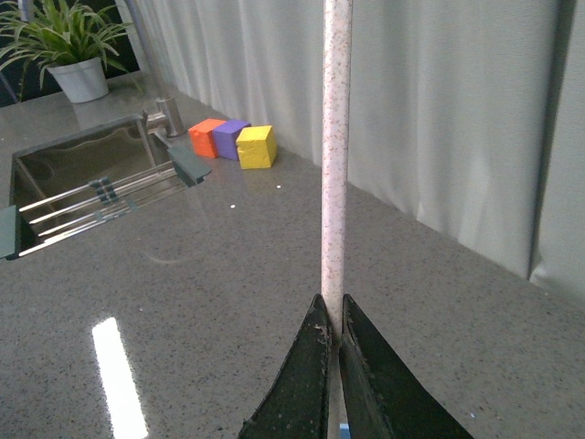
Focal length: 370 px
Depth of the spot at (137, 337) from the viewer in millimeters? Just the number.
417
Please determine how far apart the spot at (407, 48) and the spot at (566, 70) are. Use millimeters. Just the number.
191
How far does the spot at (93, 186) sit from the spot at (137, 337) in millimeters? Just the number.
496
